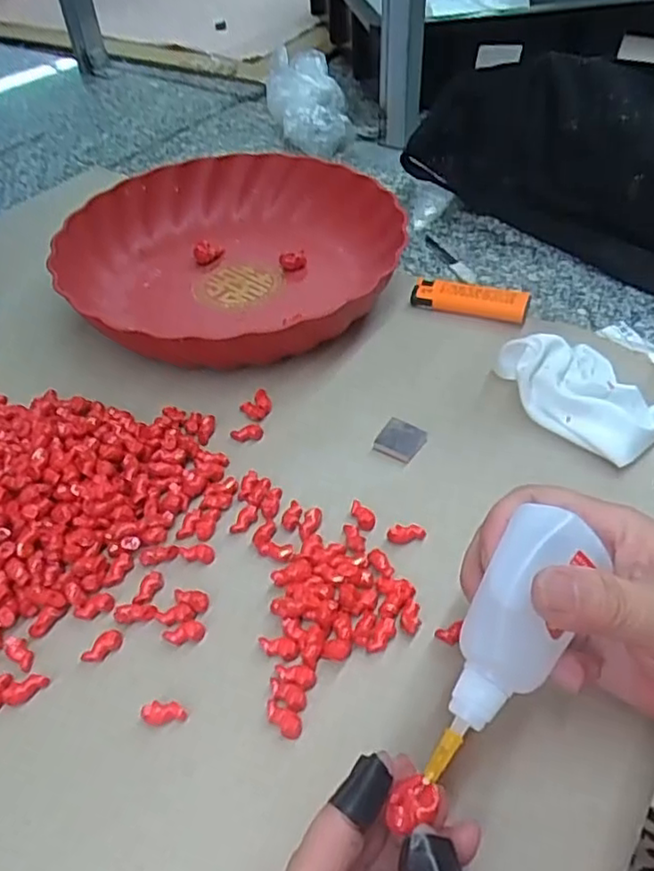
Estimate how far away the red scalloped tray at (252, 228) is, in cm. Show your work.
Edge pixels: (47, 256), (401, 256)
Actual span ≈ 26.7 cm
Span in the image = 401 − 47 = 354 px
Focal length ≈ 640 px
Distance = focal length × actual span ÷ span in the image = 640 × 26.7 ÷ 354 = 48.3 cm
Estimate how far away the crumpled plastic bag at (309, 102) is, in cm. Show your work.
Edge pixels: (277, 49), (333, 157)
Actual span ≈ 12.8 cm
Span in the image = √((333 − 277)² + (157 − 49)²) = 122 px
Distance = focal length × actual span ÷ span in the image = 640 × 12.8 ÷ 122 = 67.1 cm
